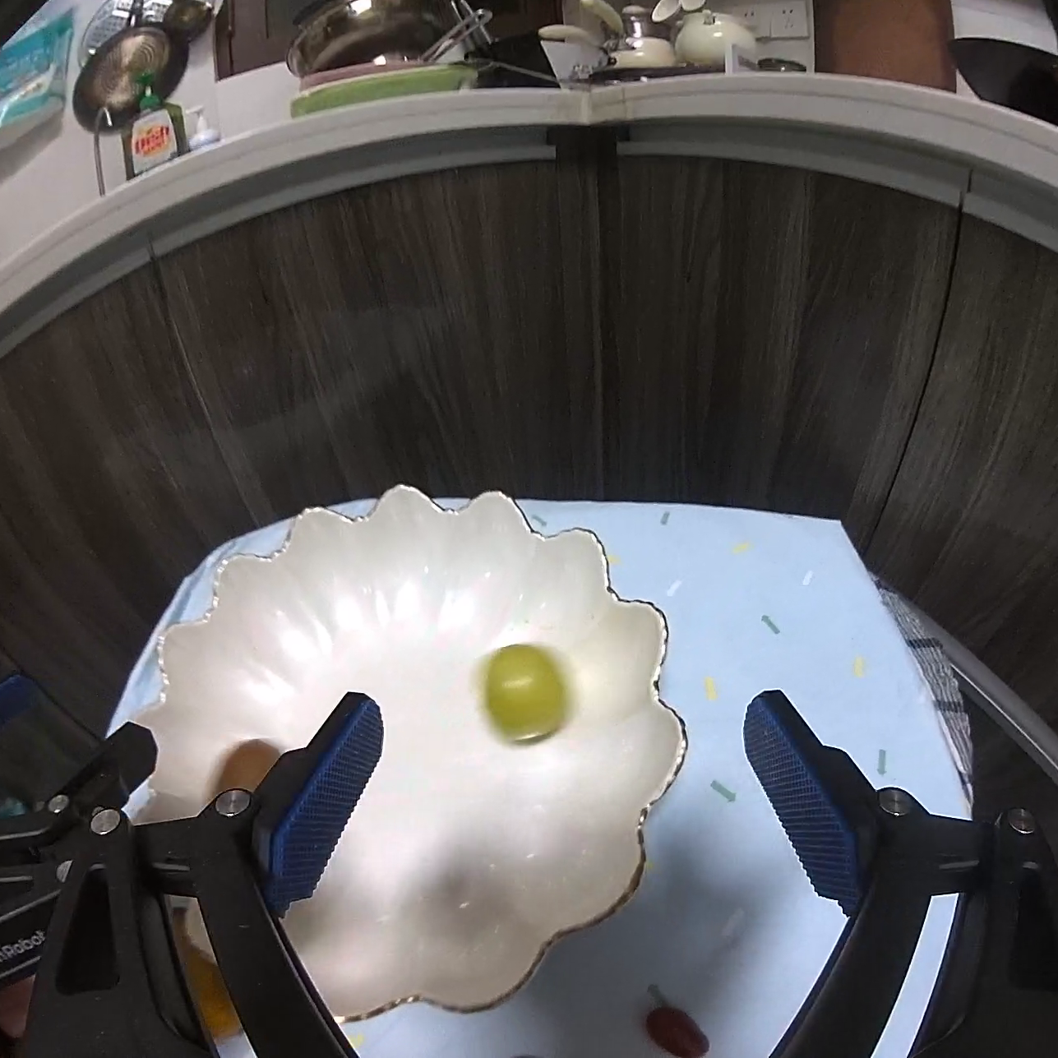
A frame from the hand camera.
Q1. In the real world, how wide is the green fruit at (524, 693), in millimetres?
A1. Approximately 44 millimetres

